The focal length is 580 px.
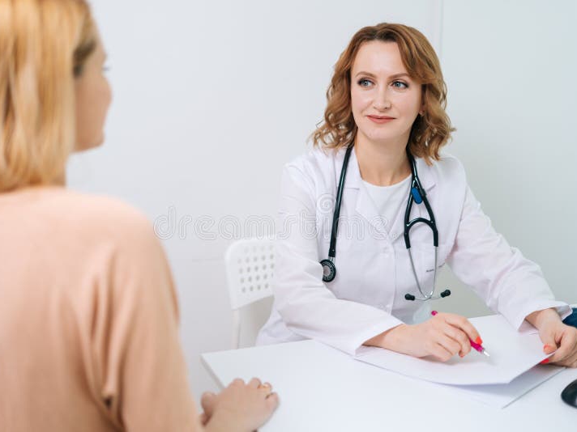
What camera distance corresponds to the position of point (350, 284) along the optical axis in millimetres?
1544

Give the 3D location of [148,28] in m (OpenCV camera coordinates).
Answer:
(-0.42, -0.57, 1.75)

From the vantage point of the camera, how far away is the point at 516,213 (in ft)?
7.92

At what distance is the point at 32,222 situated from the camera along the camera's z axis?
0.53 m

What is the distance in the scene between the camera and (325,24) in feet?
6.48

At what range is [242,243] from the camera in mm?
1631

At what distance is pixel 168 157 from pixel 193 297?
48 cm

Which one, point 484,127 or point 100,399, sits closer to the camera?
point 100,399

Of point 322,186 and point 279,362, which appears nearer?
point 279,362

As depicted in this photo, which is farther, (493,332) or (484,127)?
(484,127)

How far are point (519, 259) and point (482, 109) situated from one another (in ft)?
3.18

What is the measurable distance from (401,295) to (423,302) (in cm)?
10

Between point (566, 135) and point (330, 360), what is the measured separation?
183cm

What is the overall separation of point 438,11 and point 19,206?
192 centimetres

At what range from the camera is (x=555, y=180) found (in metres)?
2.45

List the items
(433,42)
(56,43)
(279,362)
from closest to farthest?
1. (56,43)
2. (279,362)
3. (433,42)

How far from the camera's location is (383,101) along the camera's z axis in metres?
1.51

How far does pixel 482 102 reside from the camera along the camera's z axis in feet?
7.41

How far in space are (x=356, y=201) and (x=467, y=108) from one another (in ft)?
3.01

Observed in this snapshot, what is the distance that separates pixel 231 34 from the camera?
185 cm

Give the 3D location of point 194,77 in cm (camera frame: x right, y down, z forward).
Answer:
(-30, -44, 183)

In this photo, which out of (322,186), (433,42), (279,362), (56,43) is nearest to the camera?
(56,43)

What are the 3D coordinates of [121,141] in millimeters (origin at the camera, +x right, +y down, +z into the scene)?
(-518, -232, 1782)
